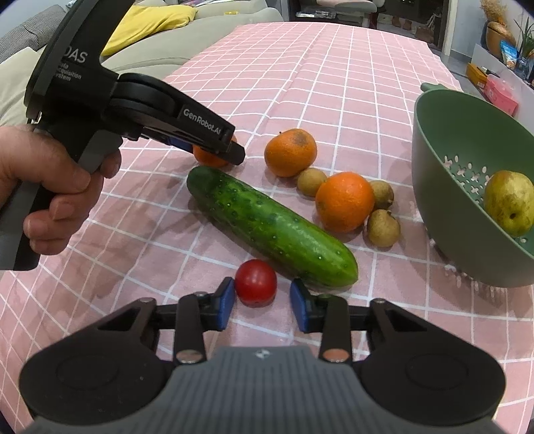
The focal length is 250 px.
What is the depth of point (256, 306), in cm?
16.3
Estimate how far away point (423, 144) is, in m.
0.13
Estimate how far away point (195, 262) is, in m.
0.19
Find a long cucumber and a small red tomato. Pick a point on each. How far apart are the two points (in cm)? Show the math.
Long cucumber: pixel (270, 227), depth ≈ 15.8 cm
Small red tomato: pixel (255, 282), depth ≈ 15.3 cm
Gap in the image plane ≈ 3.5 cm
Depth gap = 15.8 - 15.3 = 0.5 cm
Straight-line distance = √(gap in the image plane² + depth gap²) = √(3.5² + 0.5²) = 3.5 cm
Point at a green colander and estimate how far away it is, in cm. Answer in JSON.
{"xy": [434, 160], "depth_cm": 12.1}
